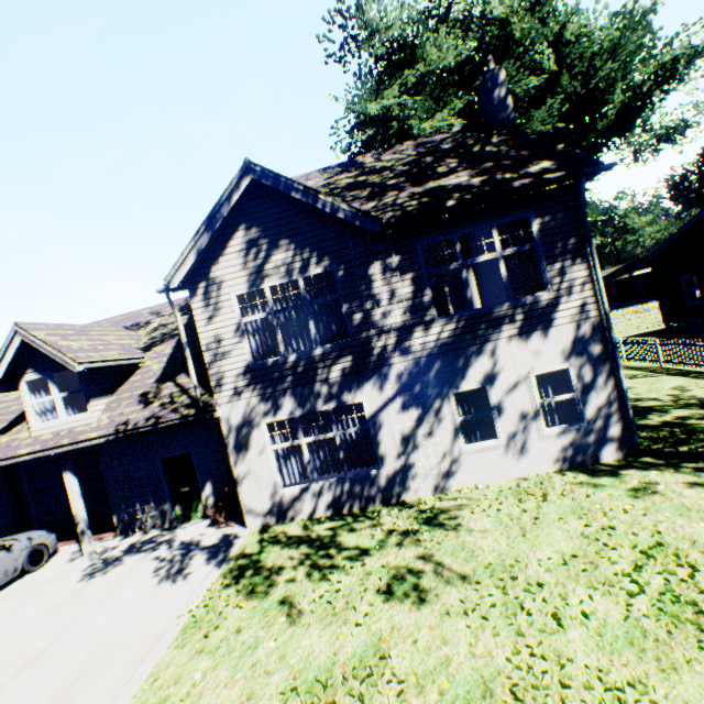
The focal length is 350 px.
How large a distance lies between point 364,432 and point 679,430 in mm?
8242

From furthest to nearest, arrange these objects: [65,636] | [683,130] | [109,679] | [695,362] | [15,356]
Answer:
[683,130]
[695,362]
[15,356]
[65,636]
[109,679]

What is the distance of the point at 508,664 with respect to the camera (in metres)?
4.30

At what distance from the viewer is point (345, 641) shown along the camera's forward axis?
205 inches

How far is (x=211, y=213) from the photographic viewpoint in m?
8.74

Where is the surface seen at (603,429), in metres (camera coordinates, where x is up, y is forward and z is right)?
(-1.90, 8.62, 6.16)

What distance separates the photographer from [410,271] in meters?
8.91

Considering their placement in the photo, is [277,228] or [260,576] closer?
[260,576]

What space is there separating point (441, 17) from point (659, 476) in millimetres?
42992

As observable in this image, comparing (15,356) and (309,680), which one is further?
(15,356)

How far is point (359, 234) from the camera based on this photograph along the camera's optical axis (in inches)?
355

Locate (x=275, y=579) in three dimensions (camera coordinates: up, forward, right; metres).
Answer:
(-4.61, 7.14, -1.55)

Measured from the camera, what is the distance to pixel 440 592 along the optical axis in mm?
5727

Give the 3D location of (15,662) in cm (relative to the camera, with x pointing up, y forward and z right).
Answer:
(-573, 650, -620)

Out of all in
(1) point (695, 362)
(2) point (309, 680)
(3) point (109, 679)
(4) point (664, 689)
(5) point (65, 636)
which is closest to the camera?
(4) point (664, 689)

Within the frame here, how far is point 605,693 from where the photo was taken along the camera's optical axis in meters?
3.75

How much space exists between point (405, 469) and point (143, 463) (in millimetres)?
8162

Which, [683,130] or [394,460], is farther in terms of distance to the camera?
[683,130]

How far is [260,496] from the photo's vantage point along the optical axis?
9.57 metres

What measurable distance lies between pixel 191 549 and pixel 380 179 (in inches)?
474

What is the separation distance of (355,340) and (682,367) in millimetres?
15110

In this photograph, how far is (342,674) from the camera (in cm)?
462

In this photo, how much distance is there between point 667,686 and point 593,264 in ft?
25.3
